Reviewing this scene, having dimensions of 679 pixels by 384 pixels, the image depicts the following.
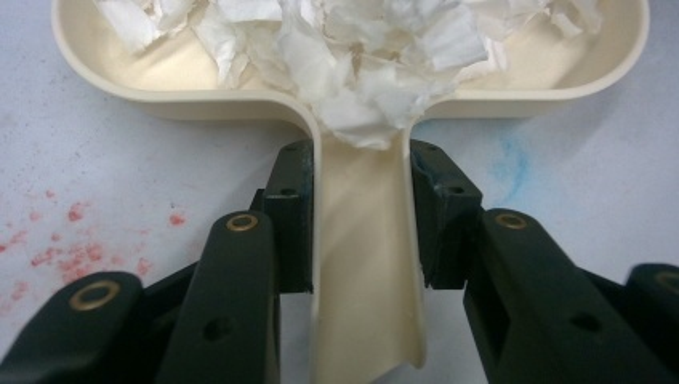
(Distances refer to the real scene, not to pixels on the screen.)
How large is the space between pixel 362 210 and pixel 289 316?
0.134 feet

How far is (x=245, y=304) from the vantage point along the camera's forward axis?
0.053m

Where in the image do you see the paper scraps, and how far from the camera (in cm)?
(353,55), 8.8 cm

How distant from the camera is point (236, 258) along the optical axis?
6.3 cm

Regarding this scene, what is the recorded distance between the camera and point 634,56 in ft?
0.297

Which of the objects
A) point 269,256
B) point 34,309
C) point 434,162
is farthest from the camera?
point 34,309

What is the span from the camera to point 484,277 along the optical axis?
68 mm

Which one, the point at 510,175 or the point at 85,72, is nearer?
the point at 85,72

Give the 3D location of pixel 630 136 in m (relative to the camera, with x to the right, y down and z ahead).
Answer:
(0.103, -0.020, 0.123)

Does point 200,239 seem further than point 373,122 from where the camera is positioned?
Yes

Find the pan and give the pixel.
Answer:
(103, 76)

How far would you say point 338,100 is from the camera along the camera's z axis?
8.8 centimetres

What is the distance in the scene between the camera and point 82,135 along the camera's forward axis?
0.379 feet

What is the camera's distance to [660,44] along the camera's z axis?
12.8 cm

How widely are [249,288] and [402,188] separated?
0.172 feet

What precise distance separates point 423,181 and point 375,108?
2.2cm

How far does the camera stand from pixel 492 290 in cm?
6.6

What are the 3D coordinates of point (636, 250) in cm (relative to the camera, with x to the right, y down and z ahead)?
(10.0, 2.0, 11.7)

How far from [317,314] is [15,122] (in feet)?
0.391
